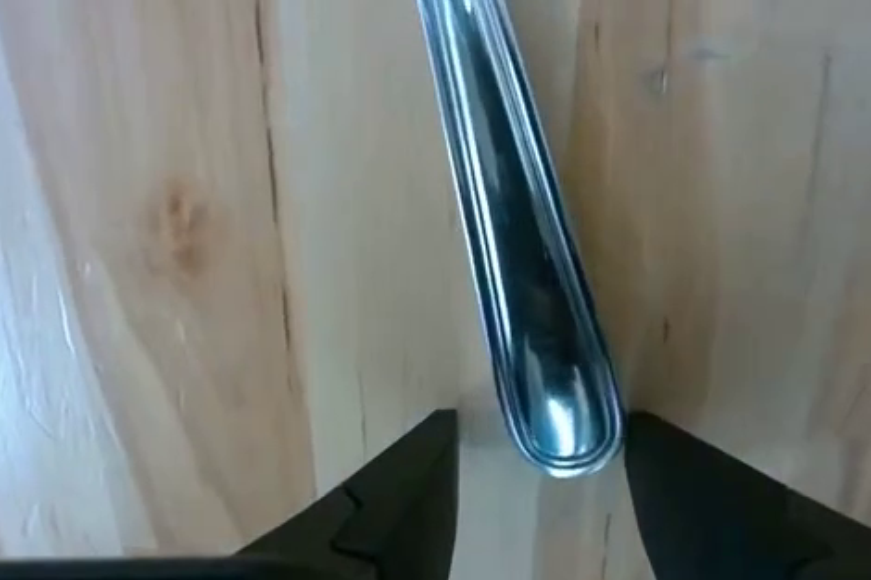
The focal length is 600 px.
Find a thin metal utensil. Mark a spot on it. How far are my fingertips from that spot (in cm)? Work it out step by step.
Where the fingertips would meet: at (546, 436), depth ≈ 11.0 cm
Thin metal utensil: at (553, 369), depth ≈ 8.8 cm
Forward = object depth - fingertip depth = 8.8 - 11.0 = -2.2 cm
Right of the fingertips ≈ -0.1 cm
Down from the fingertips ≈ -1.3 cm
Distance = √(forward² + right² + down²) = √((-2.2)² + (-0.1)² + (-1.3)²) = 2.6 cm
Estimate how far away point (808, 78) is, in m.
0.071
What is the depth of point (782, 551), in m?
0.061
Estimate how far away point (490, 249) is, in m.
0.082
